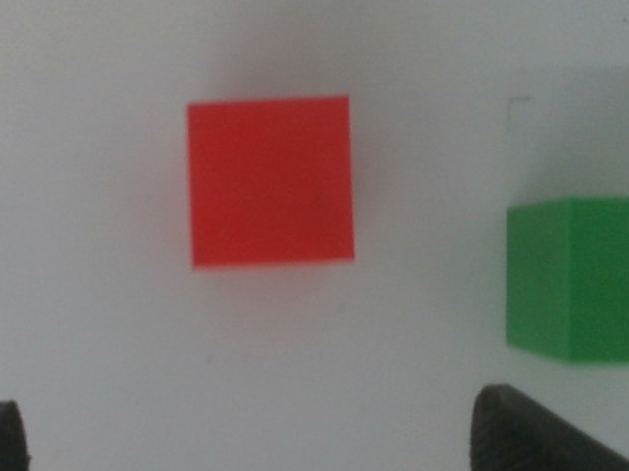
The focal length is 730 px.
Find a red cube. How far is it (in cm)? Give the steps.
Location: (272, 180)
Opposite edges: (267, 100), (273, 265)
Size in pixels = √((273 - 267)² + (265 - 100)²) = 165 px
Actual size ≈ 5.0 cm
Depth = focal length · actual size / size in pixels = 730 · 5.0 / 165 = 22.1 cm
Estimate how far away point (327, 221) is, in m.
0.22
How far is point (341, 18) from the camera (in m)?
0.28
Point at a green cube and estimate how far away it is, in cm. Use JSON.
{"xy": [618, 277], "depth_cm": 22.0}
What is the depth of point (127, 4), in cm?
27.7
